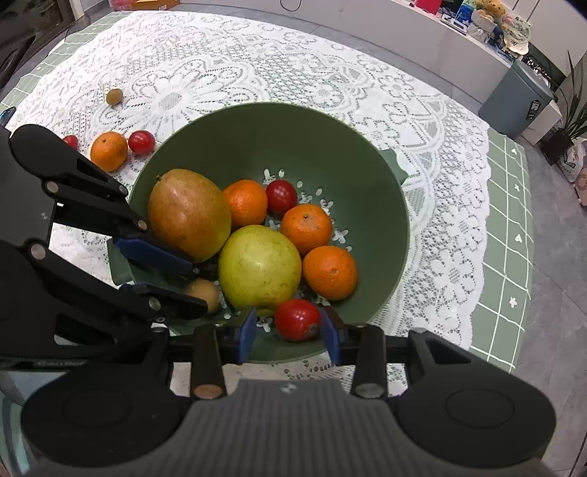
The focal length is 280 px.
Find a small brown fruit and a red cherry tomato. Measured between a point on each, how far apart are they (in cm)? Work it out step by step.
Small brown fruit: pixel (114, 97), depth ≈ 29.3 cm
Red cherry tomato: pixel (297, 320), depth ≈ 16.6 cm
Offset across the image ≈ 36.5 cm
Depth offset = 29.3 − 16.6 = 12.7 cm
Total distance = √(offset across the image² + depth offset²) = √(36.5² + 12.7²) = 38.6 cm
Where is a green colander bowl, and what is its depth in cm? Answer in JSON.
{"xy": [367, 176], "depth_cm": 21.6}
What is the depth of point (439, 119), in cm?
35.0
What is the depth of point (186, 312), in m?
0.150
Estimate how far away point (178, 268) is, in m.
0.175
